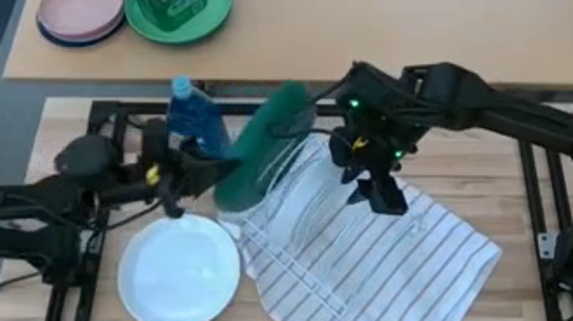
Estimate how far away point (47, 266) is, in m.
0.910
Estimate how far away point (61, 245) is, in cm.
91.5
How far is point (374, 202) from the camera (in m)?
0.760
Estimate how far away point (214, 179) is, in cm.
78.5
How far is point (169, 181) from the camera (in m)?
0.705
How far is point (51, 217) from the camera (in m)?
0.778
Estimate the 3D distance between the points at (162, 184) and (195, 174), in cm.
8.3
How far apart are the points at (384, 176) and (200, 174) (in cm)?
26.2
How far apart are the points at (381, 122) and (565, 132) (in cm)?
23.9
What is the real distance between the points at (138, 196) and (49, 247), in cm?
22.7
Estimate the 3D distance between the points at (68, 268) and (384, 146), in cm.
56.6
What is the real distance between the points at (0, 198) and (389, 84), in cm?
54.6
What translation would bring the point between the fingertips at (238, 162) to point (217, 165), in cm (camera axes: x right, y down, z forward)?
-2.8, 0.6, -1.1
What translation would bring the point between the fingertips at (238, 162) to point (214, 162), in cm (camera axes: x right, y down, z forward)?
-3.3, 0.1, -0.9
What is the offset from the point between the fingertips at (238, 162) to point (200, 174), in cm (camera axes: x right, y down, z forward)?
-5.3, 1.8, -0.7
